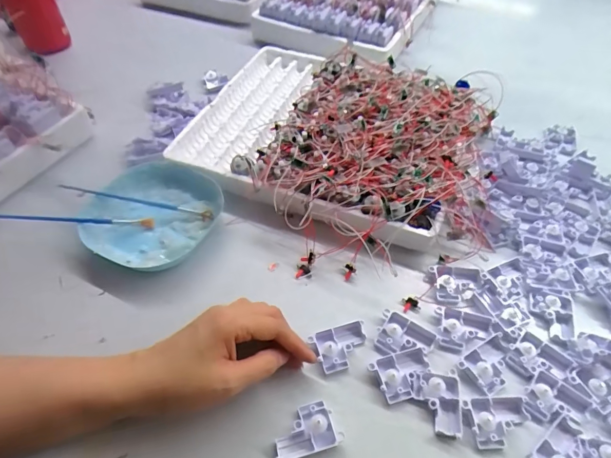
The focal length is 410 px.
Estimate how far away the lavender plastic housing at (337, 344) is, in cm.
35.6
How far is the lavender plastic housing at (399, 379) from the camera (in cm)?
34.2
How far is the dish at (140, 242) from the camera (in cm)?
44.0
